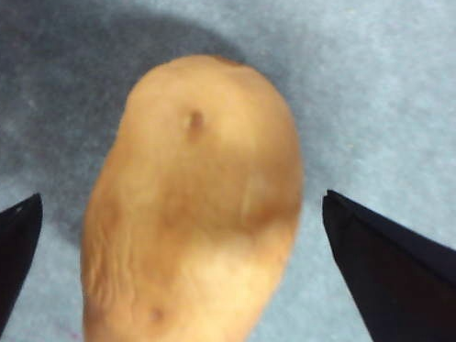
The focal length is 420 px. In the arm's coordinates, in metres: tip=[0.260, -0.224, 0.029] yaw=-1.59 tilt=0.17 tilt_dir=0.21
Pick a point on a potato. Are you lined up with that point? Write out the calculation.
Potato: pixel (195, 195)
Going straight down, the gripper lands at: (183, 206)
Gap right in the image ~ 0.004 m
Gap up in the image ~ 0.016 m
Image right, in the arm's axes = (cos(yaw), sin(yaw)) = (cos(-1.59), sin(-1.59)) = (-0.019, -1.000)
Image up, in the arm's axes = (-sin(yaw), cos(yaw)) = (1.000, -0.019)
Move = gap right * image right + gap up * image up = 0.004 * (-0.019, -1.000) + 0.016 * (1.000, -0.019) = (0.016, -0.004) m
Target = tip + move = (0.260, -0.224) + (0.016, -0.004) = (0.276, -0.228) m
Distance to move = sqrt(0.016**2 + (-0.004)**2) = 0.016 m
Lined up (within 0.02 m)? 0.016 < 0.02, so yes
